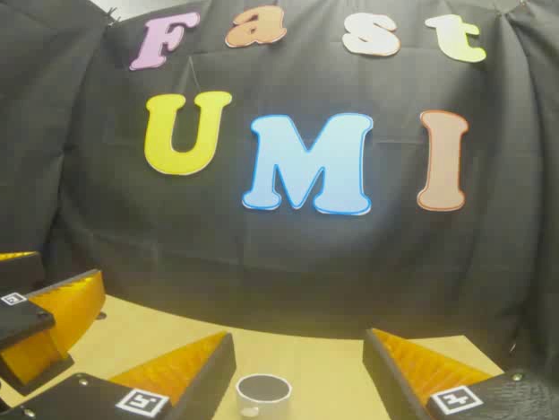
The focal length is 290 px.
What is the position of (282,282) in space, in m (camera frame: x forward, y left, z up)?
(0.743, -0.006, -0.218)

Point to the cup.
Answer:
[263, 399]

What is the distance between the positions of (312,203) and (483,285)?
55.8 cm

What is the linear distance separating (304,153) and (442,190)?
384 millimetres

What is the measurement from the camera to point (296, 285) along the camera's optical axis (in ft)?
2.413

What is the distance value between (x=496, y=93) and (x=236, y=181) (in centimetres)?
86.9

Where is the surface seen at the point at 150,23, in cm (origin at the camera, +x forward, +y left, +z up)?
(89.9, 58.9, 90.0)

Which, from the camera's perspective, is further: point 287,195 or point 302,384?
point 287,195

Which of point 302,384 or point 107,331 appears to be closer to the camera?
point 302,384

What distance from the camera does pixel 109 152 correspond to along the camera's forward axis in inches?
34.69

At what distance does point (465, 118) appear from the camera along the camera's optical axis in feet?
2.169

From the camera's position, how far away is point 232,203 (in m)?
0.787

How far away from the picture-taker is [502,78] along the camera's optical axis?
0.626m

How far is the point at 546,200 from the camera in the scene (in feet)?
1.847

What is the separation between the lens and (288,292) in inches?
29.08

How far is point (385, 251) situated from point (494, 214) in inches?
13.34

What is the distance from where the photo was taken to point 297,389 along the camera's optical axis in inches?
17.08

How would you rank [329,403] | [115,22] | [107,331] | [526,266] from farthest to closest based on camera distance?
[115,22], [526,266], [107,331], [329,403]

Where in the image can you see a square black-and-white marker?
(141,402)
